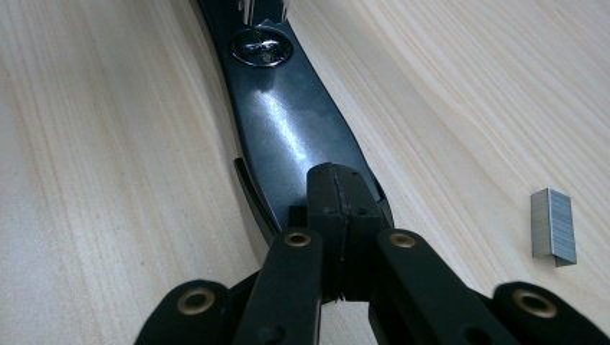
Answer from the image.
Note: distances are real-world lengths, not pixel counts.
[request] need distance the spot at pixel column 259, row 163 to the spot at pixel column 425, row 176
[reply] About 8.1 cm.
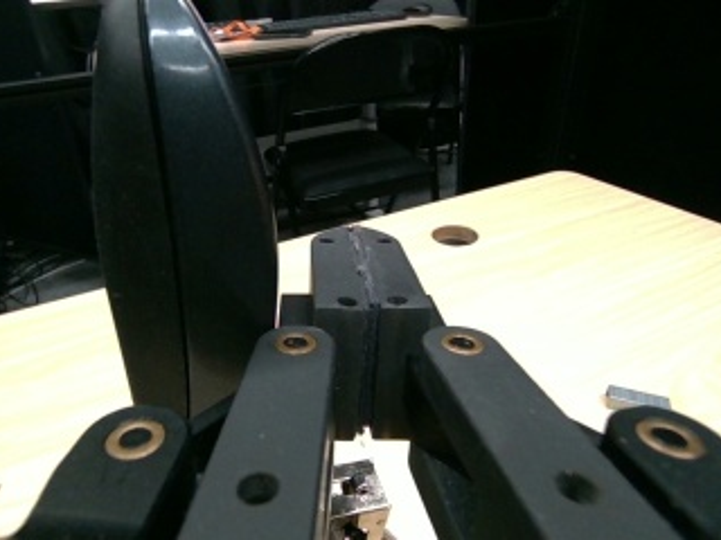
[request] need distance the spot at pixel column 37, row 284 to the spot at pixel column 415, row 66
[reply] About 144.5 cm.
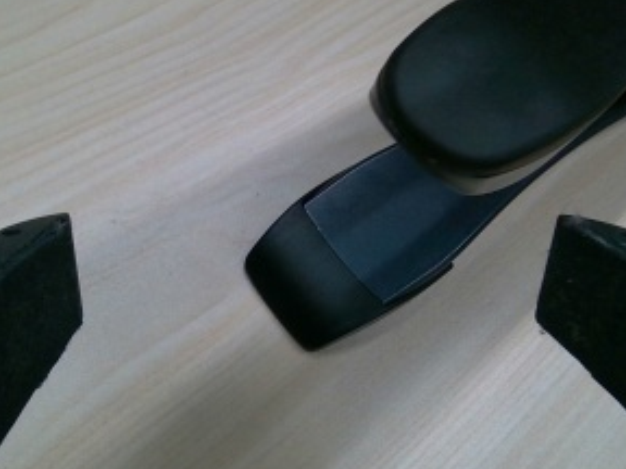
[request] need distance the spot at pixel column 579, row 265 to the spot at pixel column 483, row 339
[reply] About 8.9 cm.
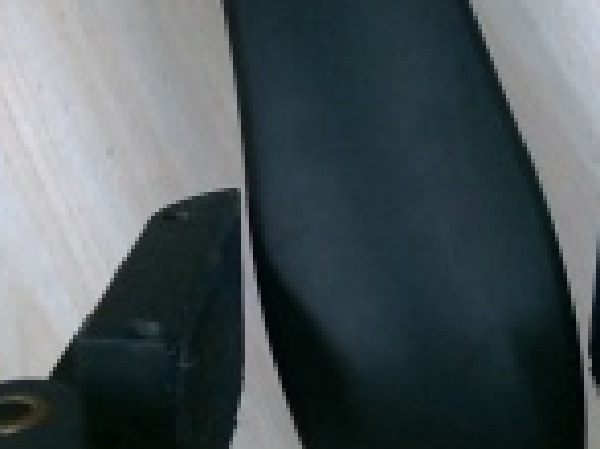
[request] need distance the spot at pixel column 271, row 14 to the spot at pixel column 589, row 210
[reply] About 10.7 cm.
